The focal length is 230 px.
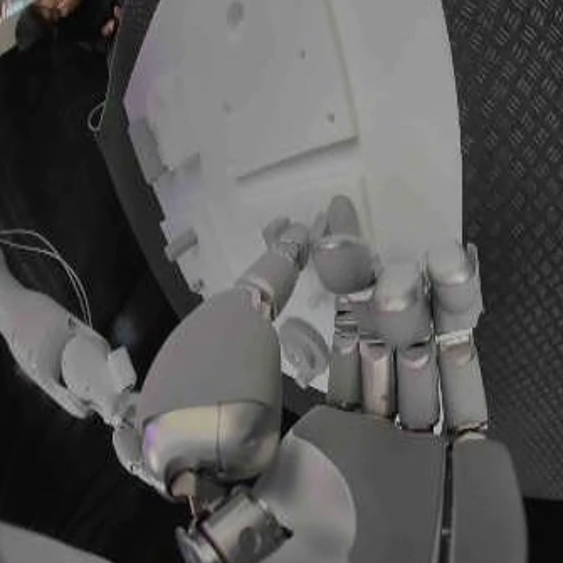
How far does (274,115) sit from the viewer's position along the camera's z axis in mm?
121

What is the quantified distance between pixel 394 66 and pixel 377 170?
44 millimetres

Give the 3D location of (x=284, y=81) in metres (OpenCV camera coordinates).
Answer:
(-0.002, -0.087, 0.107)

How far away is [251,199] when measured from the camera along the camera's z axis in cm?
17.6

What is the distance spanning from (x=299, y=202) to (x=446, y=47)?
106mm

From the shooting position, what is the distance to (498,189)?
0.232ft

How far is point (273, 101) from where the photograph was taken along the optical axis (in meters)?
0.12

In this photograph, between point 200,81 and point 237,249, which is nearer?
point 200,81

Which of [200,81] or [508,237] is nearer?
[508,237]

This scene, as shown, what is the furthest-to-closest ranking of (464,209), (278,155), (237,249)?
1. (237,249)
2. (278,155)
3. (464,209)

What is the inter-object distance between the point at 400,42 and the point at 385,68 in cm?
1.2

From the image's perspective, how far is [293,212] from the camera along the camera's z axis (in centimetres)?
14.9

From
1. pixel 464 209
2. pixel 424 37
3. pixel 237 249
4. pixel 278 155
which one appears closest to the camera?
pixel 424 37

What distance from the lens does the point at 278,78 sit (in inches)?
4.26

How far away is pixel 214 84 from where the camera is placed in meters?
0.14

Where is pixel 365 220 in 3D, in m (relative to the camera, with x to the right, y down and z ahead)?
(0.046, -0.027, 0.118)

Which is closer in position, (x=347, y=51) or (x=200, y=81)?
(x=347, y=51)

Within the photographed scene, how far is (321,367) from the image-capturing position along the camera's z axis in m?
0.22

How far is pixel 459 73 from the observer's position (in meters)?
0.06

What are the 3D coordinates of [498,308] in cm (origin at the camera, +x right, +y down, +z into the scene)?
(12.5, 1.3, 9.4)

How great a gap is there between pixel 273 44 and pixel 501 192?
0.435 feet

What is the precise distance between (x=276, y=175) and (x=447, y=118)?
11.0cm

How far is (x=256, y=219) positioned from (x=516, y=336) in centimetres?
20.0
